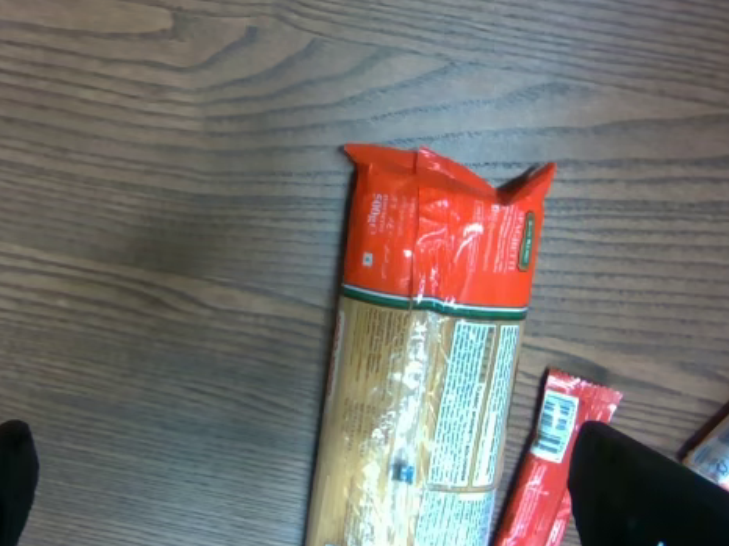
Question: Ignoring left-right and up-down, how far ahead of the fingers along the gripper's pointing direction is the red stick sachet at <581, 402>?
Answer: approx. 11.9 centimeters

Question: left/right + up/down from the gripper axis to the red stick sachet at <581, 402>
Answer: 13.7 centimeters right and 9.2 centimeters down

